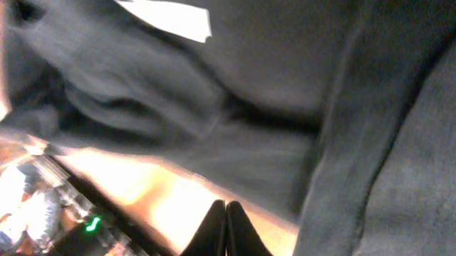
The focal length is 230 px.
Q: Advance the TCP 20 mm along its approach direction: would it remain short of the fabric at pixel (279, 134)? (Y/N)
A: Y
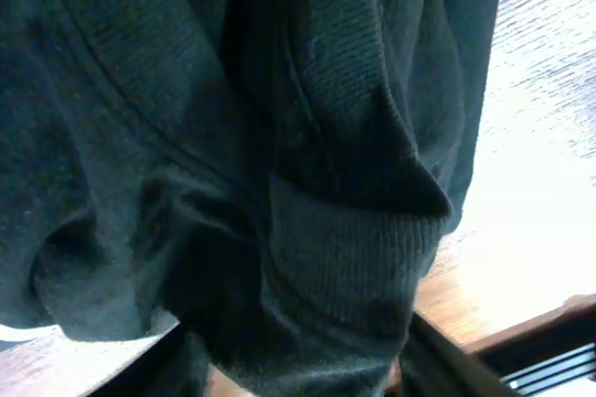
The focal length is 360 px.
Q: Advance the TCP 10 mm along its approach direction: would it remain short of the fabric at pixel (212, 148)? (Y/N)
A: Y
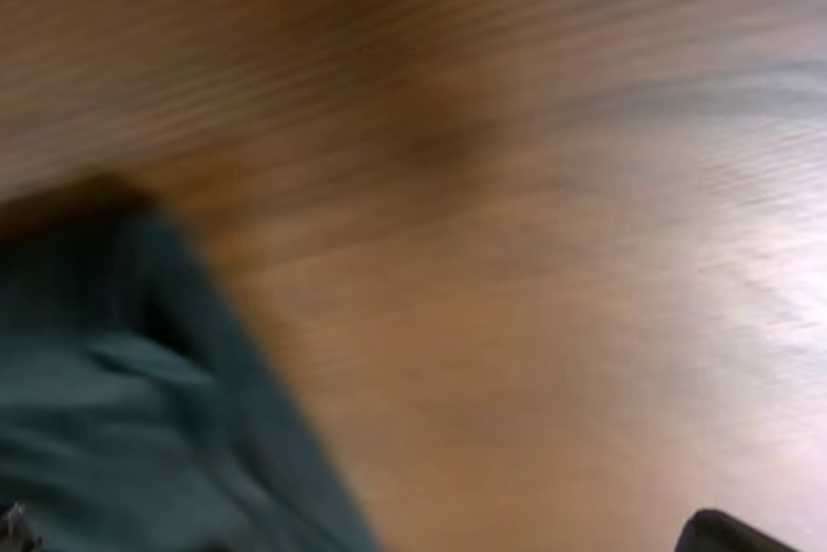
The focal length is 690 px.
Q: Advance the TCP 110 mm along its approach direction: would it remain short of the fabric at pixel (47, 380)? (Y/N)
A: N
